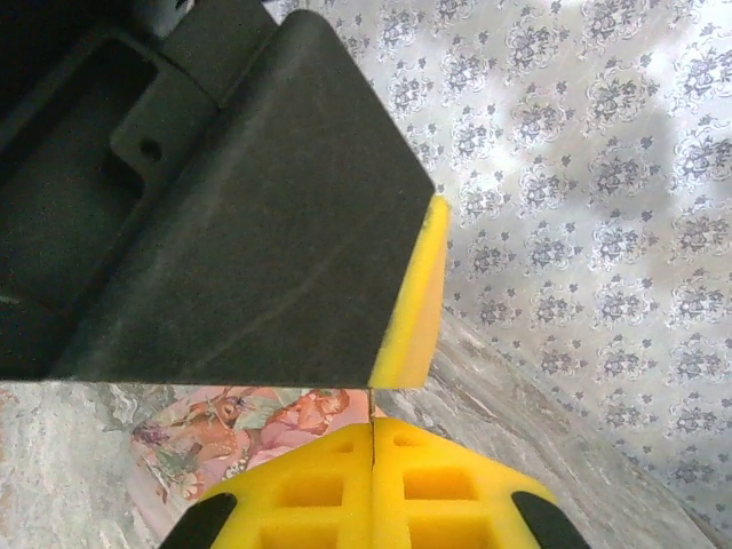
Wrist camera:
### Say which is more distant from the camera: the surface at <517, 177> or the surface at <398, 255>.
surface at <517, 177>

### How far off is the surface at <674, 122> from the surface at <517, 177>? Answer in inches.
7

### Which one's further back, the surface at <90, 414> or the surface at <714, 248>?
surface at <714, 248>

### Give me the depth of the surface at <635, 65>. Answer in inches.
19

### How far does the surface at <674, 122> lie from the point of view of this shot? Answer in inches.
20

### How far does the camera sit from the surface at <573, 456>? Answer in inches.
23

